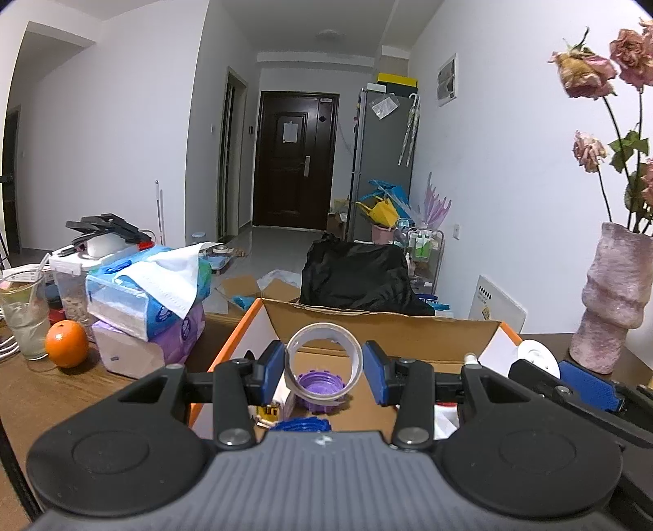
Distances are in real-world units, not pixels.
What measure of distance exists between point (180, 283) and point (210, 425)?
168 mm

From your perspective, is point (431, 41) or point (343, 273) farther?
point (431, 41)

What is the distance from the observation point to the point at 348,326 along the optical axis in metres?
0.38

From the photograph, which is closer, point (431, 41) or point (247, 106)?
point (431, 41)

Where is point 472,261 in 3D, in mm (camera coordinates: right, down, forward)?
(760, -58, 1448)

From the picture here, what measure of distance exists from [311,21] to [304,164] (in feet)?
7.12

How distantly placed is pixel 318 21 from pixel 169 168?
2329 mm

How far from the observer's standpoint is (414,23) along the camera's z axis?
2143 mm

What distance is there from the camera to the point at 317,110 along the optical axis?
410.4cm

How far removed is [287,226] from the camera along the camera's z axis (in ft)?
15.35

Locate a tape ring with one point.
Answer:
(324, 359)

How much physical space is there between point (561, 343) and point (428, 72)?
2.59 metres

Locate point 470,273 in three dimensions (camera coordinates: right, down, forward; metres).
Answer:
(0.753, 0.005, 1.459)

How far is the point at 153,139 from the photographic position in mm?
2169

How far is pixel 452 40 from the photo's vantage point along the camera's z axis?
62.23 inches

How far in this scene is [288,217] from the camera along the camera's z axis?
463.8 centimetres

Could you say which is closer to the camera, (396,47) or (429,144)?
(429,144)

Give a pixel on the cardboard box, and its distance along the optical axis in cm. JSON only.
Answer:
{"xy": [379, 327], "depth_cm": 37.8}

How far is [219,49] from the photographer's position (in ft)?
7.70
